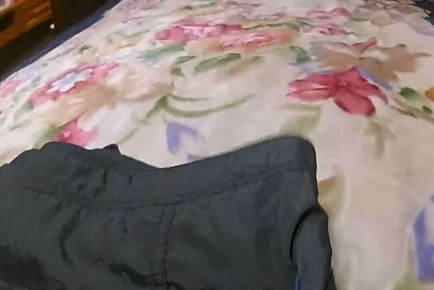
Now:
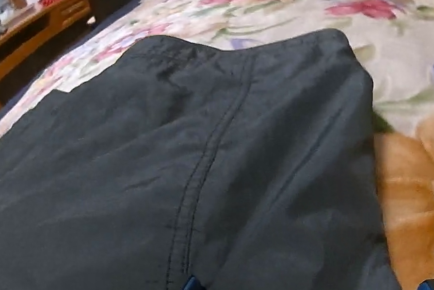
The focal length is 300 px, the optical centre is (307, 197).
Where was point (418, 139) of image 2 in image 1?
out of view
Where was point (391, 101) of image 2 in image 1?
out of view
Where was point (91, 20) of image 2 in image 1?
[53, 27]
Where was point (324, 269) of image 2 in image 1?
out of view
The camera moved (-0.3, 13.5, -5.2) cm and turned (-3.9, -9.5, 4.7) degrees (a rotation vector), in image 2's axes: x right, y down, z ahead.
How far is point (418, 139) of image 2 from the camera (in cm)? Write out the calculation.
In image 1: out of view, so can't triangulate
Estimated depth ≈ 19.7 cm
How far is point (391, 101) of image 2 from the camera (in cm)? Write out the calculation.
In image 1: out of view, so can't triangulate
Estimated depth ≈ 23.0 cm
